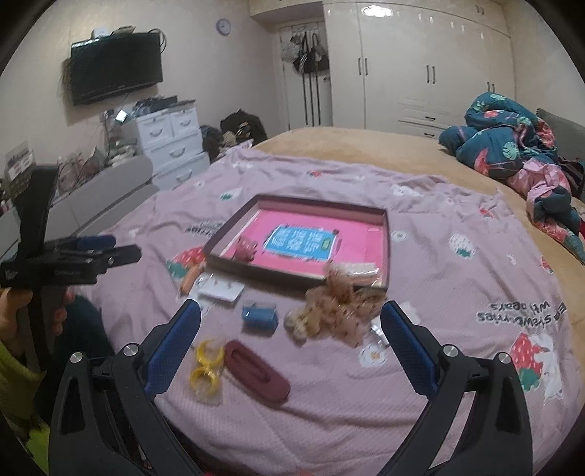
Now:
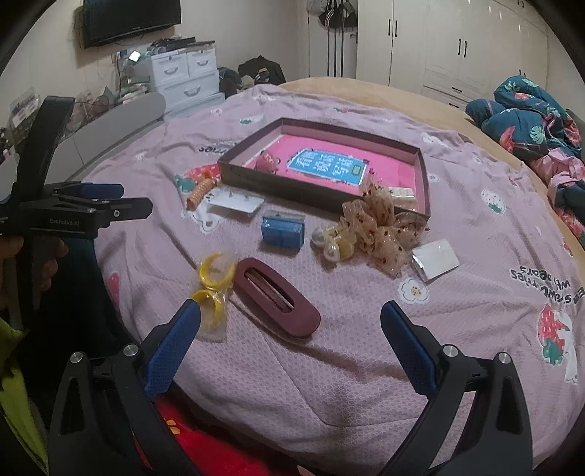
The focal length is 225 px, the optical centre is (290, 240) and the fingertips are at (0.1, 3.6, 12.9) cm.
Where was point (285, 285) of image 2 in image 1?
[262, 363]
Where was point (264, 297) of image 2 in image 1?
[248, 372]
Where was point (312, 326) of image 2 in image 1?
[284, 392]
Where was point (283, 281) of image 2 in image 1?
[261, 360]
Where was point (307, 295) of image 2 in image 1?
[281, 368]
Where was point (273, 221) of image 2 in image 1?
[250, 311]
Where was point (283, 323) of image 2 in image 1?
[263, 391]
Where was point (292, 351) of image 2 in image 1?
[272, 409]
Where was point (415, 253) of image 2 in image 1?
[374, 322]
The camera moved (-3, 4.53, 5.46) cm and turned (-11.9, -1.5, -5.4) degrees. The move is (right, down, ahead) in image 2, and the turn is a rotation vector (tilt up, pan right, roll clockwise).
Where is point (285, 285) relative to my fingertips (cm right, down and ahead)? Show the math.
Same point in image 1: (262, 363)
Lens distortion: too large to triangulate
Depth ~ 18.8 cm
Right of the camera = (x - centre x) * depth / focal length = (285 - 290) * 18.8 / 225 = -0.4 cm
Down from the camera = (y - centre y) * depth / focal length = (285 - 240) * 18.8 / 225 = 3.8 cm
Offset = (right, down, depth) - fingertips = (-0.4, 3.8, 18.8) - (0.1, 3.6, 12.9) = (-0.5, 0.2, 5.9) cm
Would closing now pinch that exact spot? no
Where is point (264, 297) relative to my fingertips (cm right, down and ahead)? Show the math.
Same point in image 1: (248, 372)
Lens distortion: too large to triangulate
Depth ~ 18.5 cm
Right of the camera = (x - centre x) * depth / focal length = (264 - 290) * 18.5 / 225 = -2.1 cm
Down from the camera = (y - centre y) * depth / focal length = (297 - 240) * 18.5 / 225 = 4.7 cm
Offset = (right, down, depth) - fingertips = (-2.1, 4.7, 18.5) - (0.1, 3.6, 12.9) = (-2.2, 1.1, 5.6) cm
Would closing now pinch that exact spot? no
